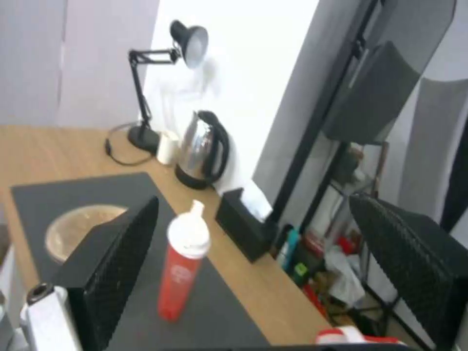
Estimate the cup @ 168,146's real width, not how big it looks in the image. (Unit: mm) Best guess: 81 millimeters.
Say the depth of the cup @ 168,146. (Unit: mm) Looks like 995 millimeters.
